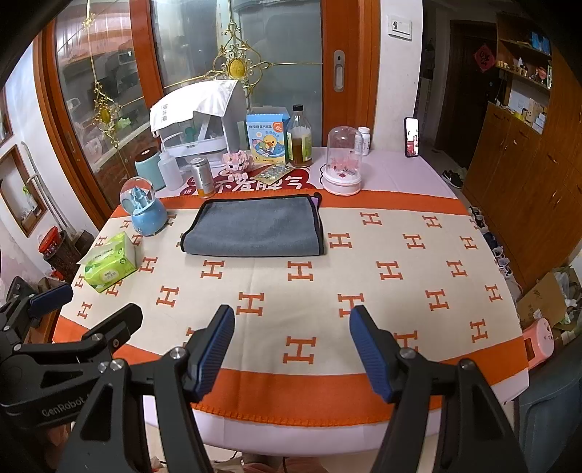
the point at (283, 226) or the point at (308, 299) in front - The point at (308, 299)
depth at the point at (319, 354) - 0.311m
camera depth of the point at (197, 280) - 0.407m
depth at the point at (257, 329) - 0.341m
more remote of the point at (109, 265) and the point at (326, 373) - The point at (109, 265)
the point at (109, 265) to the point at (308, 299) straight line - 0.433m
Euclidean distance the point at (197, 280) to the point at (283, 226) - 0.213m
